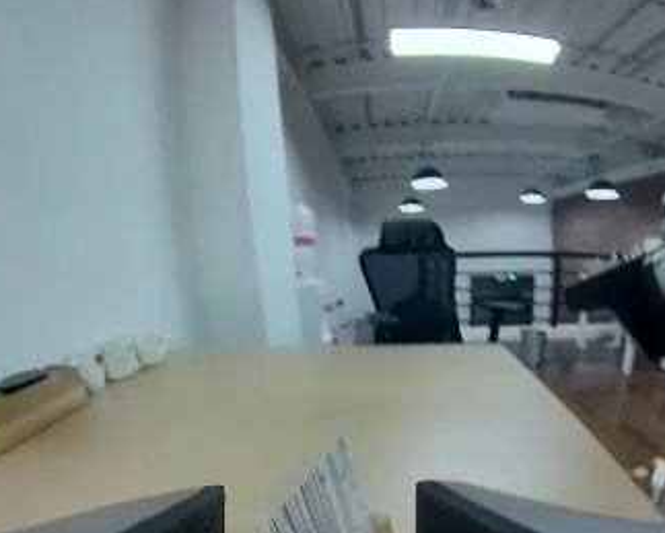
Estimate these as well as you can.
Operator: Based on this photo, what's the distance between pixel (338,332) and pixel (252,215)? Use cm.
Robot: 205.6 cm
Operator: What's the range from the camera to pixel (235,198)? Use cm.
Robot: 115.6 cm
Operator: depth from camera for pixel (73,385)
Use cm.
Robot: 45.5 cm
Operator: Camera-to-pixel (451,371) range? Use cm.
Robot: 58.9 cm
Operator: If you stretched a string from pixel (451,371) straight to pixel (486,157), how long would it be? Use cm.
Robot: 503.3 cm
